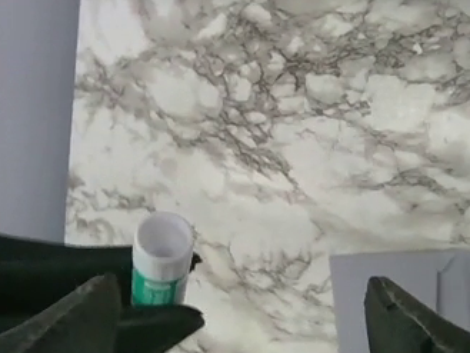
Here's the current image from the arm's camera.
<question>if the hand moves 2 inches straight ahead, does it still fall short of the envelope</question>
<answer>yes</answer>
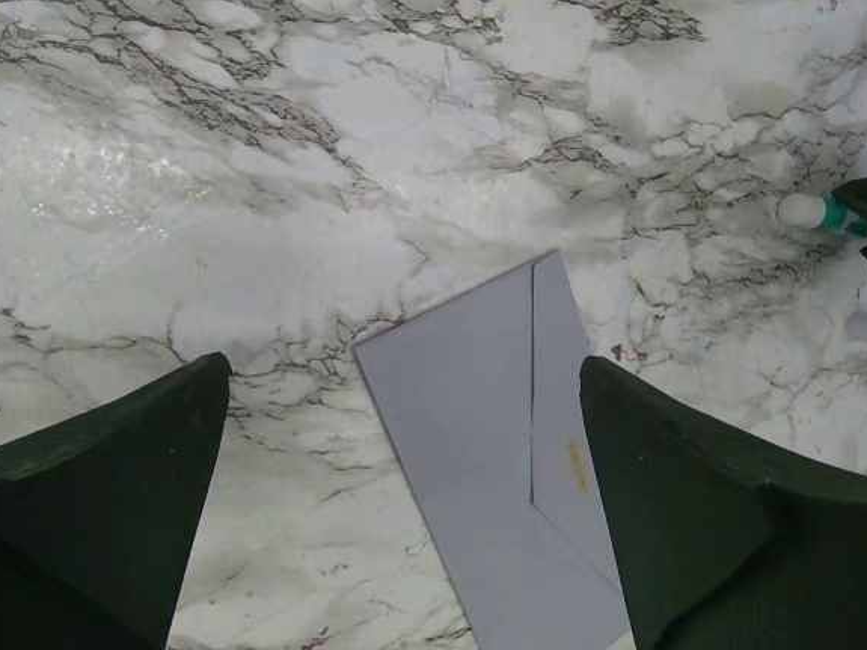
<question>if the hand moves 1 inch straight ahead, does it still fall short of the envelope</question>
<answer>yes</answer>
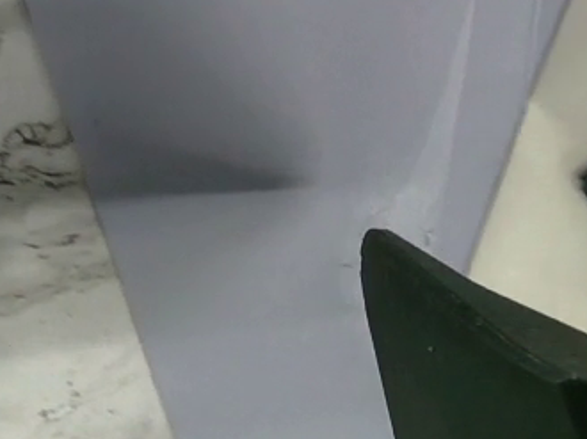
<question>if the hand moves 0.51 inches straight ahead, does it still fall short of the envelope @ (296,59)</question>
<answer>yes</answer>
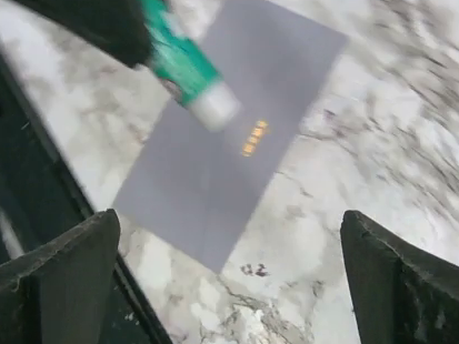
<question>if the hand moves 1 inch straight ahead, does it still fall short of the green-and-white glue stick</question>
<answer>yes</answer>
